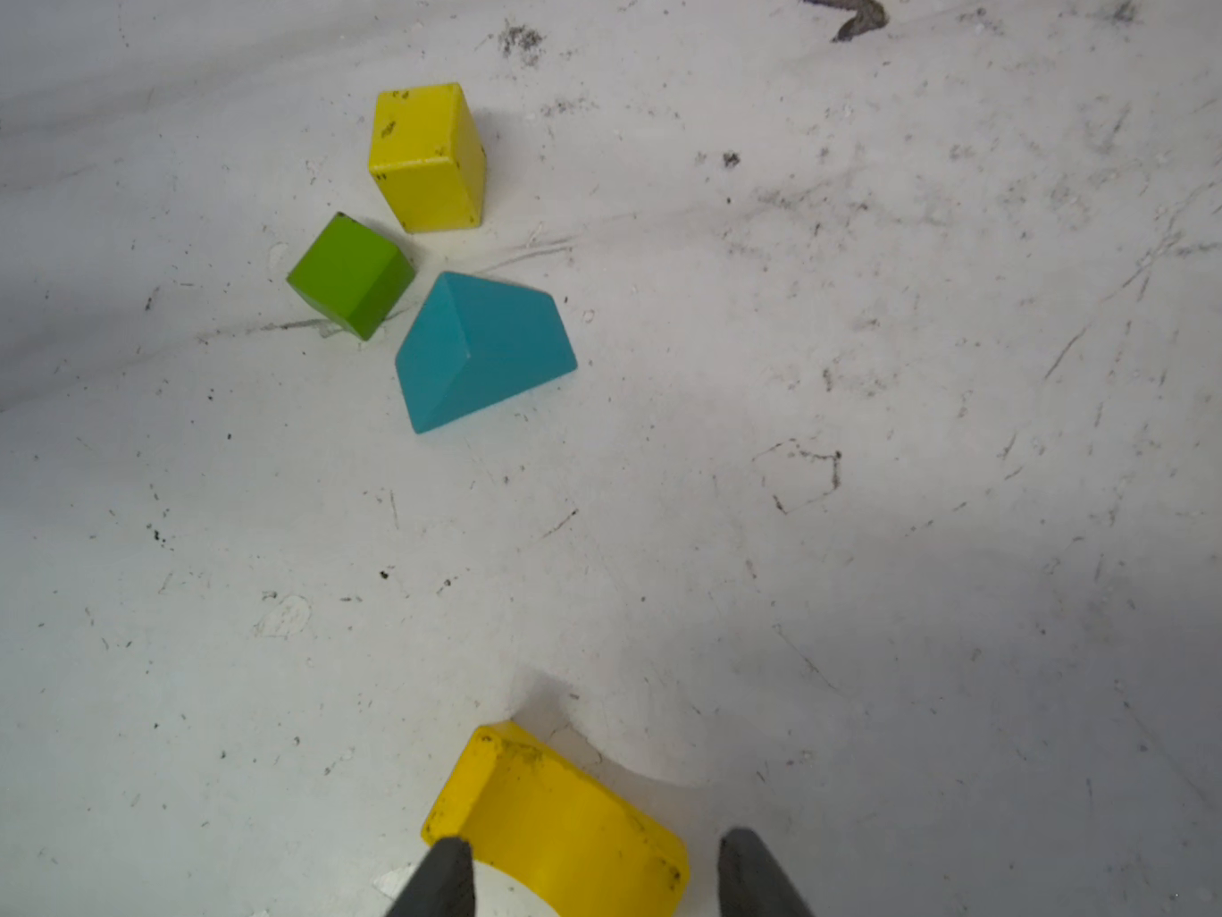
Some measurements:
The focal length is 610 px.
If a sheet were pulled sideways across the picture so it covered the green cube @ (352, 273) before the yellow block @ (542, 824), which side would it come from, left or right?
left
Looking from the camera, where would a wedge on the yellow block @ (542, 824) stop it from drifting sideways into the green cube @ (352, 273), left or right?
left
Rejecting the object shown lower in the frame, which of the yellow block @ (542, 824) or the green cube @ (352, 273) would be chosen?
the green cube
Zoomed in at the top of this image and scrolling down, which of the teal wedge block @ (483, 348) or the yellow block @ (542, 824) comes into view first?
the teal wedge block
